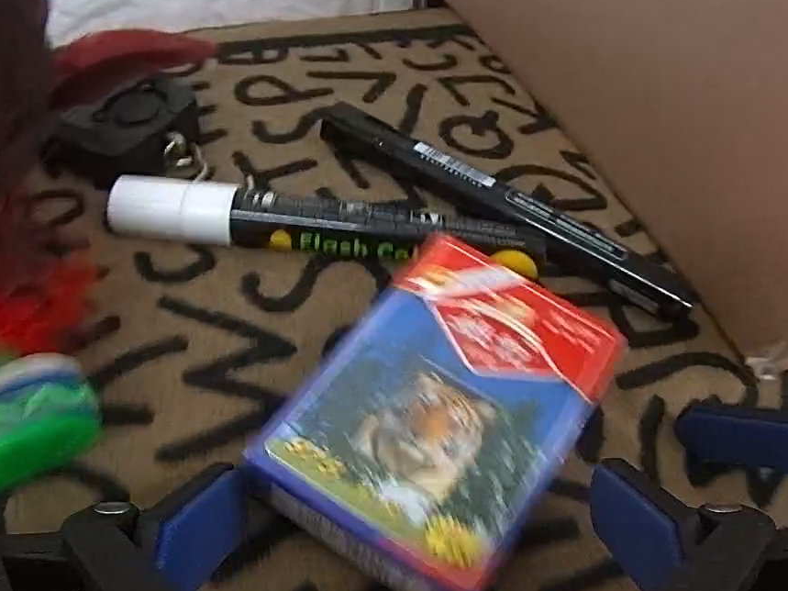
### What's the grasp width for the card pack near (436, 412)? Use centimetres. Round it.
Something like 6 centimetres.

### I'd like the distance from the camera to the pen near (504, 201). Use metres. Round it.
Looks like 0.22 metres.

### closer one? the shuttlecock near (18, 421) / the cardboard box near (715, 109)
the shuttlecock

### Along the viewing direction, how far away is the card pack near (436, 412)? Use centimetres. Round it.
Close to 16 centimetres.

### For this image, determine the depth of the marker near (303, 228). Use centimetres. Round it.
It's 21 centimetres away.

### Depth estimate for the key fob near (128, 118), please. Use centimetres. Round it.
It's about 22 centimetres away.

